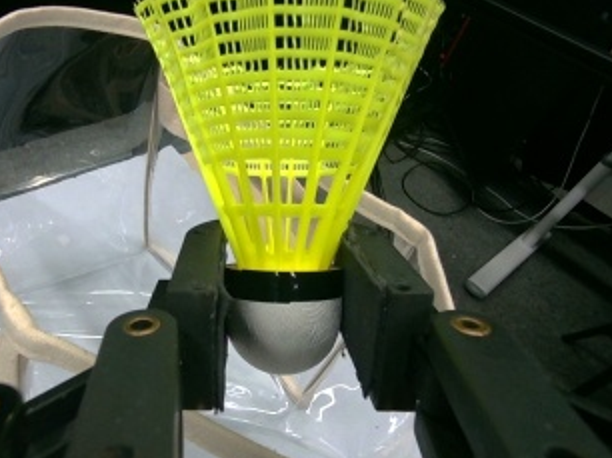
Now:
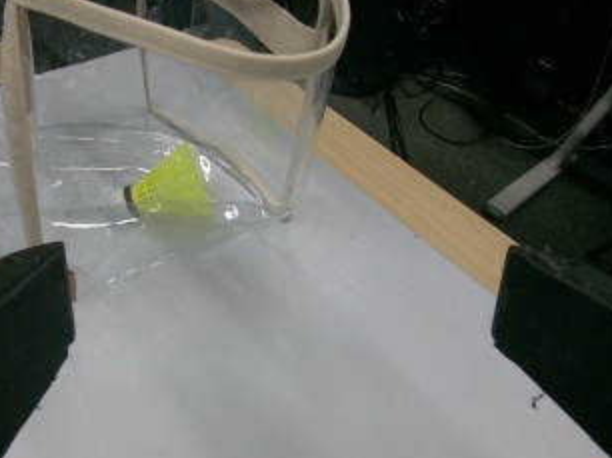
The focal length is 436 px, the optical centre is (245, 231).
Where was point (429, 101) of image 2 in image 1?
[411, 168]
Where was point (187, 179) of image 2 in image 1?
hidden
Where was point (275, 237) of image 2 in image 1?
[291, 430]
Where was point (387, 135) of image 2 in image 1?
hidden
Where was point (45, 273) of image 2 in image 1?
on the gripper
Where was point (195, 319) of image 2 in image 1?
out of view
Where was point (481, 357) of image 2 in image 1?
out of view
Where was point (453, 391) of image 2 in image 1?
out of view
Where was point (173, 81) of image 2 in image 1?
[173, 206]
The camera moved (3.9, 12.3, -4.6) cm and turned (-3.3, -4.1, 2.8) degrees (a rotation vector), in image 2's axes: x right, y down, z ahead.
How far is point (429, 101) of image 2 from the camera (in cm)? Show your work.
Same point in image 1: (411, 168)
Lens distortion: small
With the camera's turn undone = (411, 168) rotated by (3.3, 4.1, -2.8) degrees = (446, 131)
Shift in y = 131 - 101 = 30 px
Pixels from centre = 131 - 231 = -100 px
Depth = (focal length * move down - pixels from centre * move ahead) / shift = (436 * 12.3 - (-100) * (-4.6)) / 30 = (5362.8 - 460) / 30 = 4902.8 / 30 = 163.4 cm
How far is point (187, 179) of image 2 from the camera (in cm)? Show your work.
Same point in image 1: hidden, so can't triangulate
Depth by eye ~ 34.2 cm
